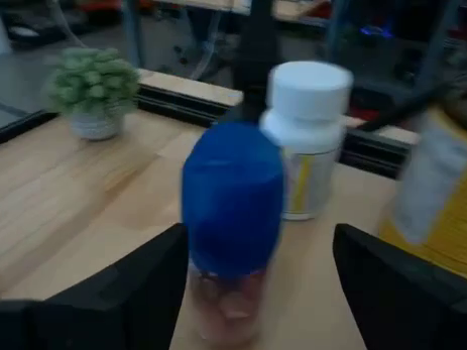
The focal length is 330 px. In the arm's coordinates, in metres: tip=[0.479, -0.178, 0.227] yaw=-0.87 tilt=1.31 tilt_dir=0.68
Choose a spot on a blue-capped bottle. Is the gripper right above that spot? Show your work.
Blue-capped bottle: pixel (232, 169)
Spot straight below the gripper: (262, 259)
Gap right in the image ≈ -0.013 m
Gap up in the image ≈ 0.017 m
Image right, in the arm's axes = (cos(yaw), sin(yaw)) = (cos(-0.87), sin(-0.87)) = (0.645, -0.764)
Image up, in the arm's axes = (-sin(yaw), cos(yaw)) = (0.764, 0.645)
Move = gap right × image right + gap up × image up = -0.013 × (0.645, -0.764) + 0.017 × (0.764, 0.645) = (0.005, 0.021) m
New position = tip + move = (0.479, -0.178) + (0.005, 0.021) = (0.484, -0.157) m
Distance to move = √(0.005² + 0.021²) = 0.022 m
Lined up (within 0.02 m)? 0.022 ≥ 0.02, so no
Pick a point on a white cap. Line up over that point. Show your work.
White cap: pixel (311, 86)
Spot straight below the gripper: (262, 259)
Gap right in the image ≈ 0.027 m
Gap up in the image ≈ 0.095 m
Image right, in the arm's axes = (cos(yaw), sin(yaw)) = (cos(-0.87), sin(-0.87)) = (0.645, -0.764)
Image up, in the arm's axes = (-sin(yaw), cos(yaw)) = (0.764, 0.645)
Move = gap right × image right + gap up × image up = 0.027 × (0.645, -0.764) + 0.095 × (0.764, 0.645) = (0.090, 0.041) m
New position = tip + move = (0.479, -0.178) + (0.090, 0.041) = (0.569, -0.137) m
Distance to move = √(0.090² + 0.041²) = 0.099 m
Lined up before the move (within 0.02 m)? 0.099 ≥ 0.02, so no
